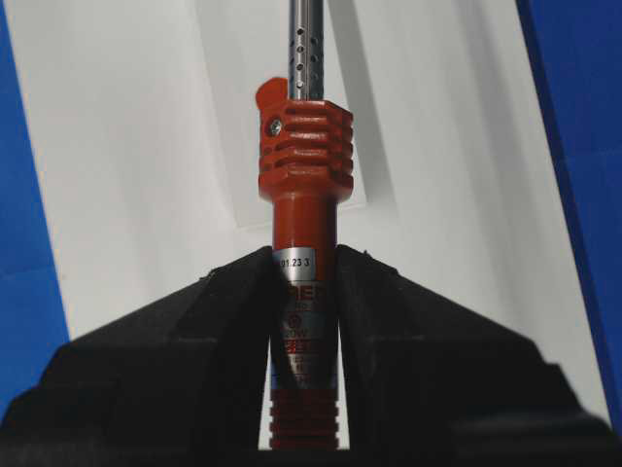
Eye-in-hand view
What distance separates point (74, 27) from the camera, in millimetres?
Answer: 283
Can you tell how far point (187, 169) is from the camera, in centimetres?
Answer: 27.5
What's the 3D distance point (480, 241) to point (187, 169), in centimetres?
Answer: 13.0
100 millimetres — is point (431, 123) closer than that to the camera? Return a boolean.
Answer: false
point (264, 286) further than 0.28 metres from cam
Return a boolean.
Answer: false
